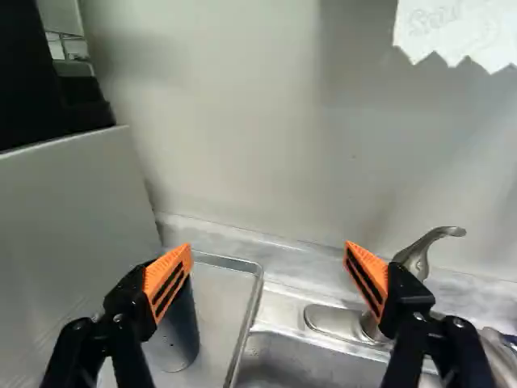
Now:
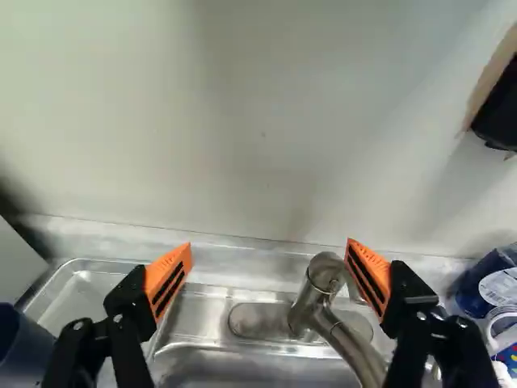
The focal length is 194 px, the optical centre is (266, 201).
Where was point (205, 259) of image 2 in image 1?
[284, 260]
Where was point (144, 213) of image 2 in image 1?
[242, 217]
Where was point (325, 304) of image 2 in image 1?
hidden
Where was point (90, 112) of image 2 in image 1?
[232, 141]
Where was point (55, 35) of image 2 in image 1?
[227, 93]
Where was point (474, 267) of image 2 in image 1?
out of view
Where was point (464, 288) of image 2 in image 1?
out of view
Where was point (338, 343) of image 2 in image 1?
hidden
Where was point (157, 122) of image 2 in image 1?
[276, 148]
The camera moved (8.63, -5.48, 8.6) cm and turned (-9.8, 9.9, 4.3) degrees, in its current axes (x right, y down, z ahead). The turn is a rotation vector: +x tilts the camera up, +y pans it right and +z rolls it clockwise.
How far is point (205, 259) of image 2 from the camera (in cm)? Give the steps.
In image 1: (284, 260)
Lens distortion: small
Without the rotation = (284, 260) rotated by (9.8, -9.9, -4.3) degrees = (253, 225)
Parallax in x = 253 - 205 = 48 px
Pixels from centre = 253 - 266 = -13 px
Depth = (focal length × move right - pixels from centre × move ahead) / parallax = (194 × 8.63 - (-13) × 8.6) / 48 = (1674.22 - (-111.8)) / 48 = 1786.02 / 48 = 37.2 cm
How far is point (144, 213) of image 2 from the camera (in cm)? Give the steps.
In image 1: (242, 217)
Lens distortion: small
Without the rotation = (242, 217) rotated by (9.8, -9.9, -4.3) degrees = (207, 187)
Parallax in x = 207 - 144 = 63 px
Pixels from centre = 207 - 266 = -59 px
Depth = (focal length × move right - pixels from centre × move ahead) / parallax = (194 × 8.63 - (-59) × 8.6) / 63 = (1674.22 - (-507.4)) / 63 = 2181.62 / 63 = 34.6 cm
